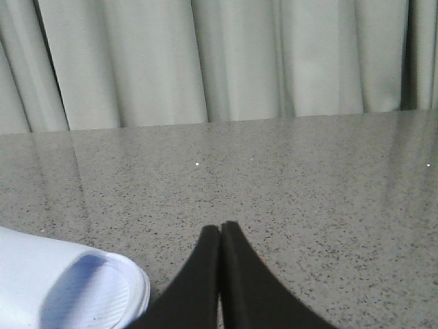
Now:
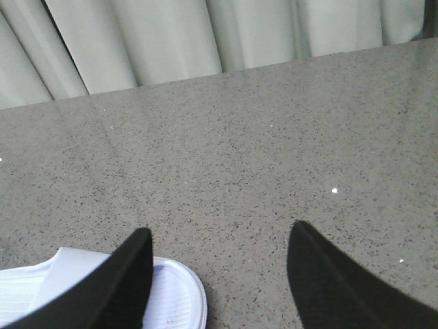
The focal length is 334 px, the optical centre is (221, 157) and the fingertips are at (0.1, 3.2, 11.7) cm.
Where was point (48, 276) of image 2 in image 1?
out of view
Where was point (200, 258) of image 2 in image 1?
[153, 265]
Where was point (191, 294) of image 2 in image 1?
[132, 289]
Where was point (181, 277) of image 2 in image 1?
[123, 272]
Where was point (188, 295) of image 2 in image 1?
[127, 293]
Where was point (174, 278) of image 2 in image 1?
[115, 273]
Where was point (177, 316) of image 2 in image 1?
[108, 313]
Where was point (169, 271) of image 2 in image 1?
[111, 265]
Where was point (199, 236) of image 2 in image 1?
[156, 244]
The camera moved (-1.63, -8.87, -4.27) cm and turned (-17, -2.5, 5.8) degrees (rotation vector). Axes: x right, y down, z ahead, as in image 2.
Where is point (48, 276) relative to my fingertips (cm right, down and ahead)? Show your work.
Match in image 1: out of view, so can't triangulate
Depth ~ 25.9 cm
Right of the camera ~ -13.2 cm
Down from the camera ~ 9.1 cm
Offset = (right, down, depth) - fingertips = (-13.2, 9.1, 25.9) - (0.1, 3.2, 11.7) = (-13.3, 5.9, 14.2) cm
If I closed now, would that point be between the fingertips? no
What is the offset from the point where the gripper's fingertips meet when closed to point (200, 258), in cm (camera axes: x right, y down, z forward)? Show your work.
Match in image 1: (153, 265)
Lens distortion: small
Corrected for the turn = (153, 265) rotated by (17, 2.5, -5.8) degrees = (177, 167)
Parallax in y = 167 - 258 = -91 px
Pixels from centre = 167 - 157 = 10 px
Depth = (focal length * move down - pixels from centre * move ahead) / parallax = (334 * (-8.87) - 10 * (-4.27)) / (-91) = (-2962.58 - (-42.7)) / (-91) = -2919.88 / (-91) = 32.1 cm
Right of the camera = (x - centre x) * depth / focal length = (200 - 221) * 32.1 / 334 = -2.0 cm
Down from the camera = (y - centre y) * depth / focal length = (258 - 157) * 32.1 / 334 = 9.7 cm
Offset = (right, down, depth) - fingertips = (-2.0, 9.7, 32.1) - (0.1, 3.2, 11.7) = (-2.1, 6.5, 20.4) cm
If I closed now, would that point be between the fingertips? no
